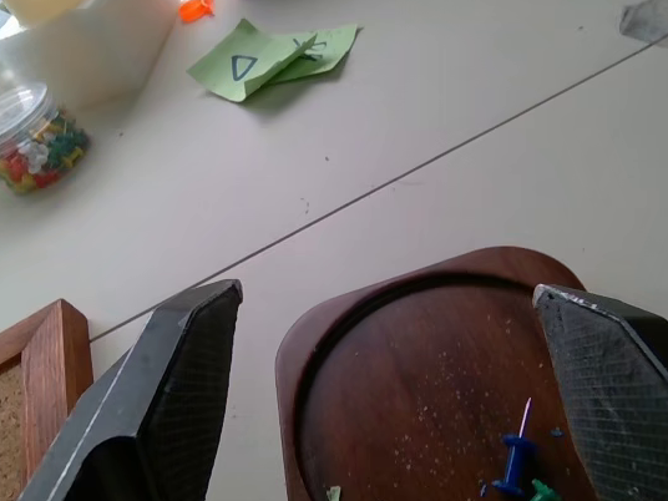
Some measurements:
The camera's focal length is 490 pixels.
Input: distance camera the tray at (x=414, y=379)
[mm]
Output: approximately 151 mm
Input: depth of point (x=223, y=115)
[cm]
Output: approximately 31.1 cm
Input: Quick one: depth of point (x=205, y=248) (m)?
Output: approximately 0.230 m
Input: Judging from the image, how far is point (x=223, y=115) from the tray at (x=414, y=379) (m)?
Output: approximately 0.224 m
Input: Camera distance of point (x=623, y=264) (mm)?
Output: approximately 164 mm
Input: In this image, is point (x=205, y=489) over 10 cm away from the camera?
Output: no
